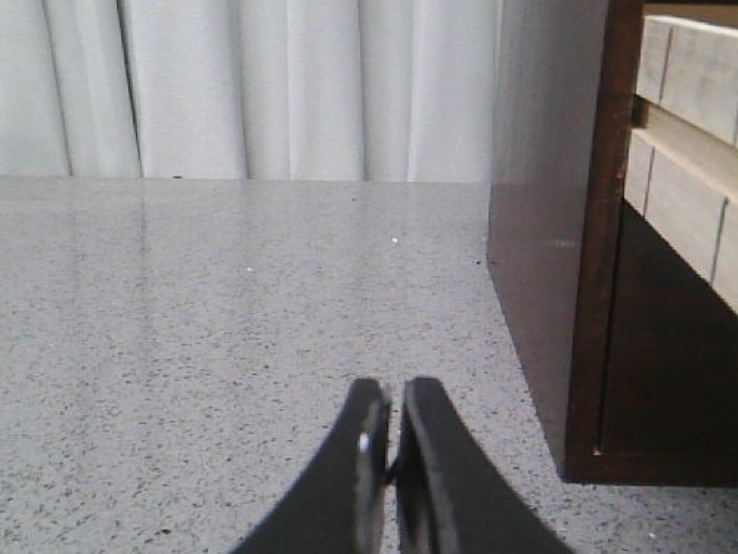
Q: Check whether the spot at pixel (301,25) lies at a greater depth than the spot at pixel (143,364).
A: yes
Q: The spot at pixel (356,158) and the spot at pixel (656,537): which one is nearer to the camera?
A: the spot at pixel (656,537)
Q: Using depth, how far is the spot at pixel (356,158) from the spot at pixel (301,25) (cm)?
A: 14.1 cm
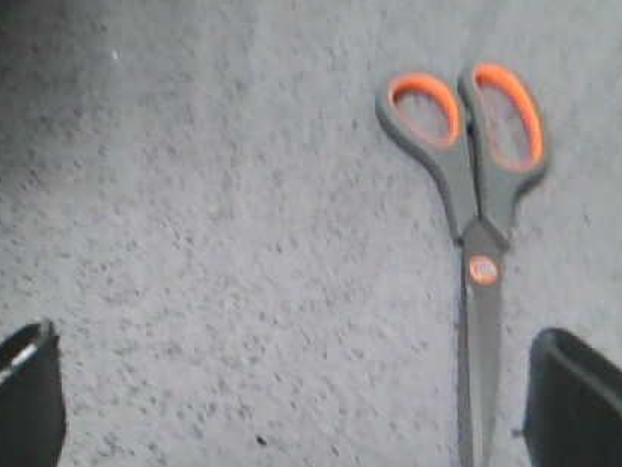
Q: Check whether the spot at pixel (175,88) lies at a greater depth than the spot at pixel (232,392).
A: yes
Q: The spot at pixel (262,243) and the spot at pixel (336,23): which one is nearer to the camera?
A: the spot at pixel (262,243)
Q: Using depth, how far is the spot at pixel (133,362) from the spot at pixel (262,243) (cm)?
A: 6.7 cm
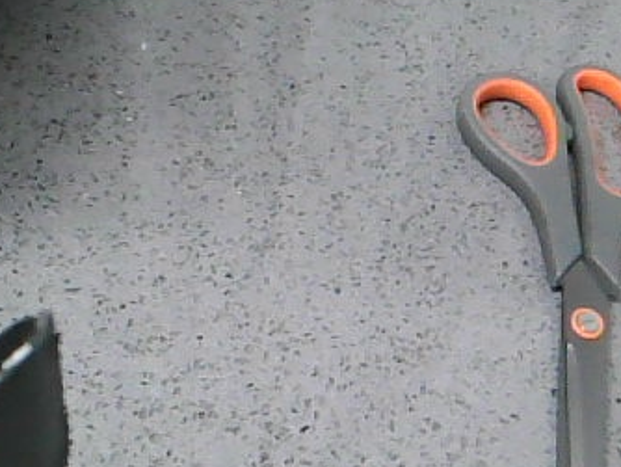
Q: Check whether the spot at pixel (28,380) lies at a greater depth than the spot at pixel (501,58).
A: no
Q: The spot at pixel (595,36) and the spot at pixel (553,272): which one is nearer to the camera?
A: the spot at pixel (553,272)
Q: Using depth, how far is the spot at pixel (595,36) from the spot at pixel (501,58) (cm)?
A: 4.9 cm
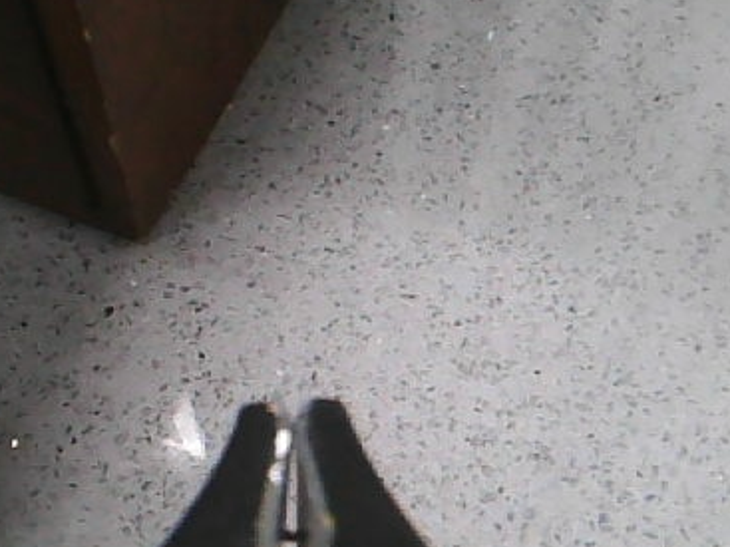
Q: Using depth, how far is the spot at pixel (595,297) from the spot at pixel (160,168) (cm)?
A: 13.3 cm
